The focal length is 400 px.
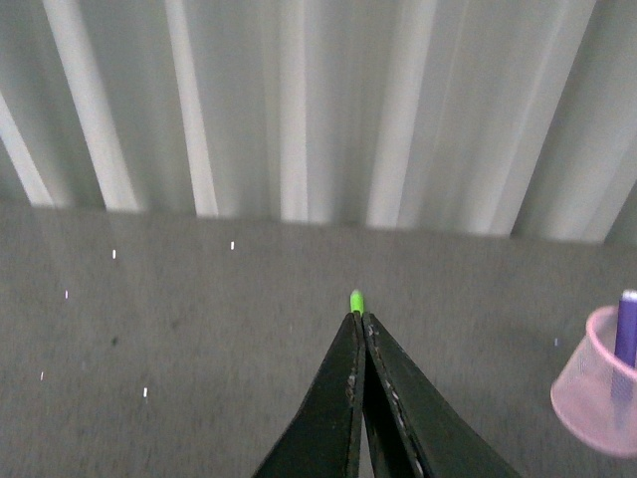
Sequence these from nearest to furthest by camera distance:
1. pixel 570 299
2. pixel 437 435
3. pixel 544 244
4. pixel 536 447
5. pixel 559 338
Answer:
1. pixel 437 435
2. pixel 536 447
3. pixel 559 338
4. pixel 570 299
5. pixel 544 244

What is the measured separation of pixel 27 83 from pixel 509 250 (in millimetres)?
765

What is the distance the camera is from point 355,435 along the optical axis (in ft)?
0.20

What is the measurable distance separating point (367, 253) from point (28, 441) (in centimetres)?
44.2

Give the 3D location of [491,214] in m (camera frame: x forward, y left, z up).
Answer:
(0.639, -0.279, 0.049)

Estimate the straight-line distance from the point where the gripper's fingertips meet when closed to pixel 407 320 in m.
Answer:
0.40

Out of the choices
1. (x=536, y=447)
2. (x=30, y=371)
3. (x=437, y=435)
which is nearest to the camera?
(x=437, y=435)

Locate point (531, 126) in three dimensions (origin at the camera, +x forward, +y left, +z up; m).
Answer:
(0.555, -0.301, 0.166)

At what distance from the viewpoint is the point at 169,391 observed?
1.250 feet

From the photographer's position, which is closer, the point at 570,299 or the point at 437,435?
the point at 437,435

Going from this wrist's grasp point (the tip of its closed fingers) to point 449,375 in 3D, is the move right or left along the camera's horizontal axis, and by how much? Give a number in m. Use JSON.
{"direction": "right", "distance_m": 0.128}

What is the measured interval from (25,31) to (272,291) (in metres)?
0.49

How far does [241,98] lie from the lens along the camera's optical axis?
0.59 m

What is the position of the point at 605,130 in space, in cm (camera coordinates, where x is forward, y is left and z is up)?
(55.7, -40.6, 16.1)

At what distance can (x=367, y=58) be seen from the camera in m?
0.56

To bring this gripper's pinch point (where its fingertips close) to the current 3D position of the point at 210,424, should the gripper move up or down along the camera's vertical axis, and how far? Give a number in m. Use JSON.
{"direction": "down", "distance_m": 0.140}

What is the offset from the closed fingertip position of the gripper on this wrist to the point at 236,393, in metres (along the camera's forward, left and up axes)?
(0.281, 0.088, -0.122)

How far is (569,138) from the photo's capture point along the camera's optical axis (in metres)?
0.59

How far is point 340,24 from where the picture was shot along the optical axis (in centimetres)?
51.2

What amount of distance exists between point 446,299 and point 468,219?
0.691ft

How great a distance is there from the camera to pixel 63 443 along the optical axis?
0.33m

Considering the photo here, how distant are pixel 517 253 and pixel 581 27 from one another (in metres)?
0.31

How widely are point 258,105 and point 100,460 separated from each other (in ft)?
1.60

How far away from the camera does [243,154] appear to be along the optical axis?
63.7 centimetres

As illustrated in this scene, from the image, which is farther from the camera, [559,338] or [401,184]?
[401,184]

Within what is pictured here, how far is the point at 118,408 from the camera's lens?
364 mm
